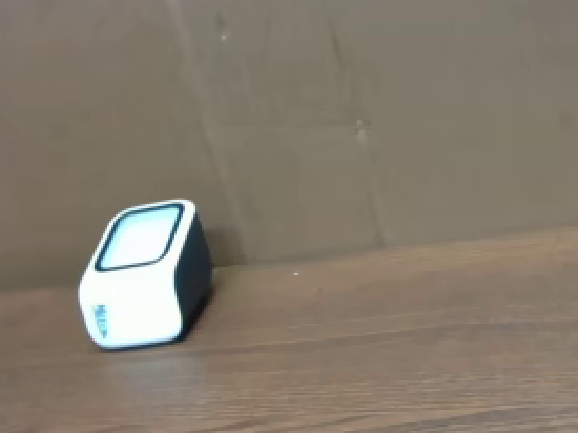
Prompt: Find the depth of the point at <337, 278>. [mm] Just the number.
Response: 619

Prompt: distance camera the point at <442, 1>
[mm] Just the number.
Response: 558

Prompt: distance from camera to the point at <186, 335>? [mm] Just the number.
Response: 593

Prompt: Please report the distance between the lens and the point at <322, 152>. [mm] Just the number.
Response: 643

